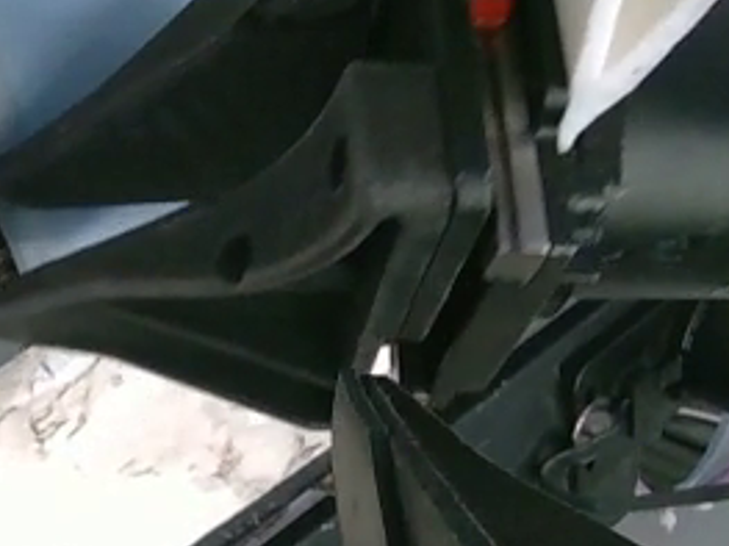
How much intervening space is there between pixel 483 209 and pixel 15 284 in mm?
108

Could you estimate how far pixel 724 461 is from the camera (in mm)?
624

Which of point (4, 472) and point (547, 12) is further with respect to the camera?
point (4, 472)

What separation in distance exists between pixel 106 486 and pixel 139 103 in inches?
5.50

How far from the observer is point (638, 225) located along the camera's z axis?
177 millimetres

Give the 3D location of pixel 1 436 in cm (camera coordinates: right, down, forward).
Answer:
(-9.3, 4.2, 27.0)

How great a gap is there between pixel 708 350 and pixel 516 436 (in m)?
0.108

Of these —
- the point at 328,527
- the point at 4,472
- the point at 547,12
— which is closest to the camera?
the point at 547,12

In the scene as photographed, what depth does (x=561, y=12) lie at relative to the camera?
0.143m

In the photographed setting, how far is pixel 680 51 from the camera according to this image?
0.175m

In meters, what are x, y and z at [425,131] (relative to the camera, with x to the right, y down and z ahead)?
(0.007, -0.018, 0.142)

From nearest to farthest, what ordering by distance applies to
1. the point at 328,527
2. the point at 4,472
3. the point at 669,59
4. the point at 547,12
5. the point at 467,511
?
the point at 467,511, the point at 547,12, the point at 669,59, the point at 4,472, the point at 328,527

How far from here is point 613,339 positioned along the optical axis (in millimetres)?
481

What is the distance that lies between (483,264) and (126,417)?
0.176 meters

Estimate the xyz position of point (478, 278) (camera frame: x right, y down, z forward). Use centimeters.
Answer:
(1.6, 0.1, 16.4)

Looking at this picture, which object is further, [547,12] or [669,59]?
[669,59]

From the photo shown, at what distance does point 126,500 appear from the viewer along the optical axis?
30.9cm

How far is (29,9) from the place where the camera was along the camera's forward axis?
0.729 feet

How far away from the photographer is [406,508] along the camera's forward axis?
0.105 meters

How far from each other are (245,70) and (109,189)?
5.0 cm

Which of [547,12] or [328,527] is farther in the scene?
[328,527]

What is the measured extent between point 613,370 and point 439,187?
364 mm

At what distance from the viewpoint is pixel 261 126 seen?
0.693 feet
